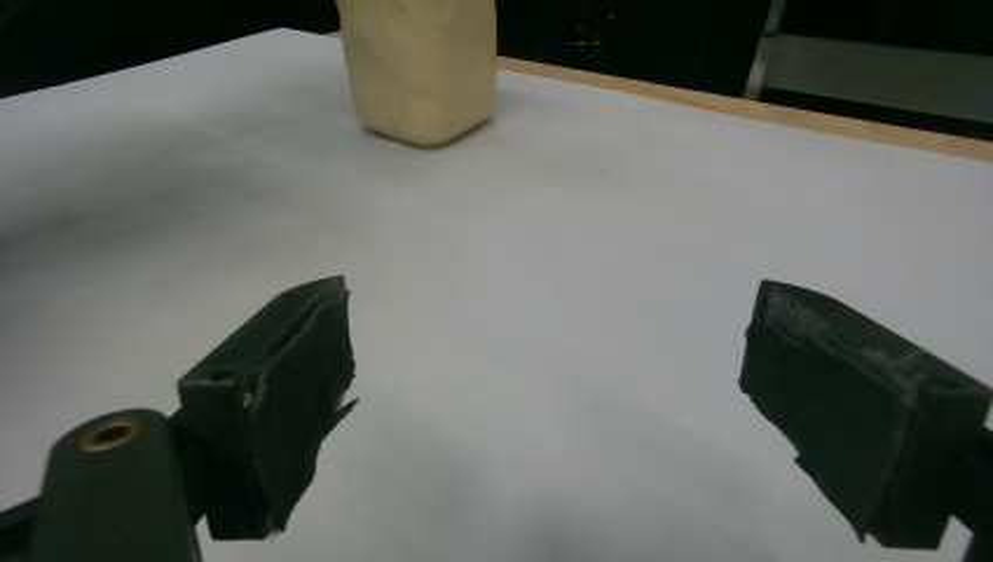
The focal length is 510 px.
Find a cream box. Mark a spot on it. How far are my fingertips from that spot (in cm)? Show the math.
Where the fingertips would meet: pixel (535, 310), depth ≈ 11.2 cm
Cream box: pixel (418, 66), depth ≈ 30.6 cm
Forward = object depth − fingertip depth = 30.6 − 11.2 = 19.4 cm
Right of the fingertips ≈ -5.6 cm
Down from the fingertips ≈ -13.5 cm
Straight-line distance = √(forward² + right² + down²) = √(19.4² + (-5.6)² + (-13.5)²) = 24.3 cm
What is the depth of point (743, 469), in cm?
16.2
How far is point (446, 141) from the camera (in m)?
0.356
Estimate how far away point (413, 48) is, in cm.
29.9
